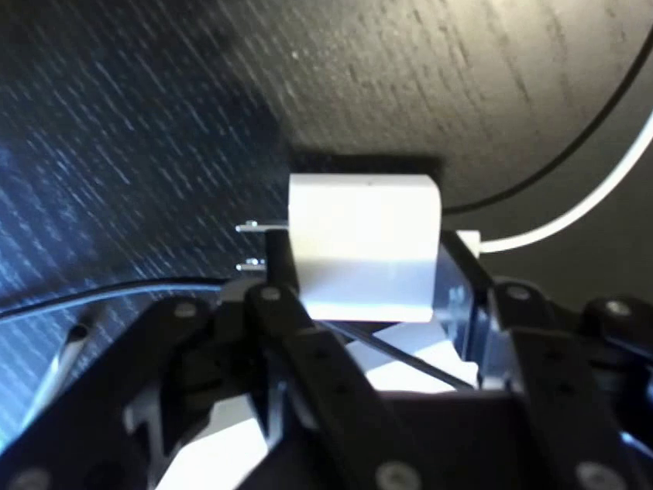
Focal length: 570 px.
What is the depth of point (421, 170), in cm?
18.6
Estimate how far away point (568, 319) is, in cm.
12.5
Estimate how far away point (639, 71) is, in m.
0.172
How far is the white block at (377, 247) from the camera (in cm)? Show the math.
Actual span ≈ 4.1 cm
Edge pixels: (290, 246), (437, 249)
Apparent span = sqrt((437 - 290)^2 + (249 - 246)^2) = 147 px
Depth = focal length * actual span / apparent span = 570 * 4.1 / 147 = 15.9 cm
